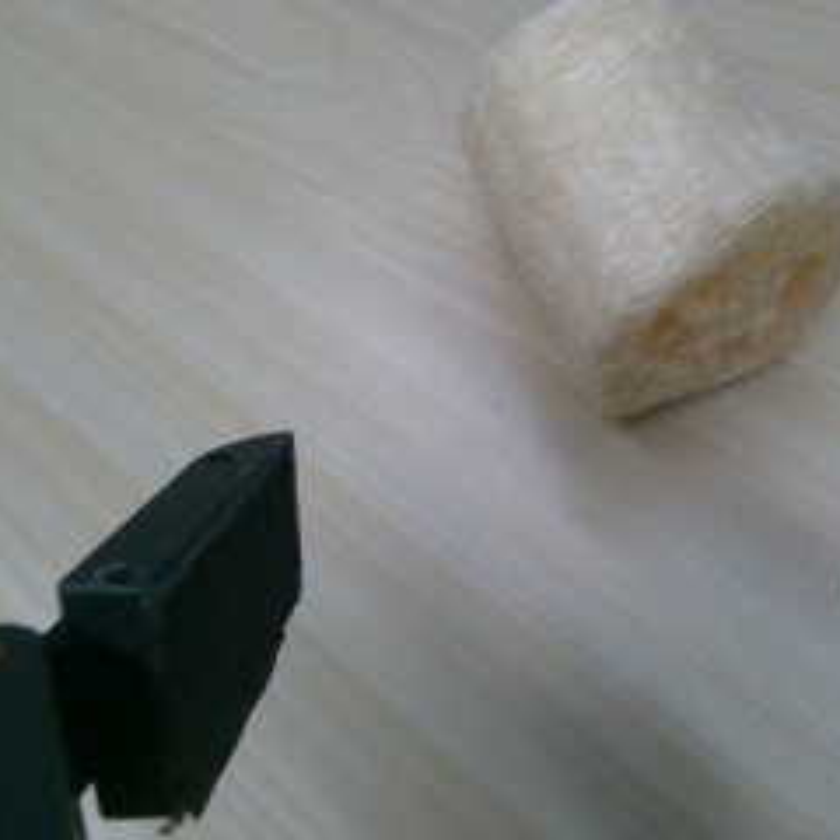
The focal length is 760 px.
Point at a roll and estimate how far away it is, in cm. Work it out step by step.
Location: (656, 201)
Edge pixels: (514, 256), (781, 126)
Span in the image = √((781 − 514)² + (256 − 126)²) = 297 px
Physical span ≈ 5.5 cm
Distance = focal length × physical span ÷ span in the image = 760 × 5.5 ÷ 297 = 14.1 cm
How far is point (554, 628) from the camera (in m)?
0.150
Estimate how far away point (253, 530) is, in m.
0.081
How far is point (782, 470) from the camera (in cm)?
16.6
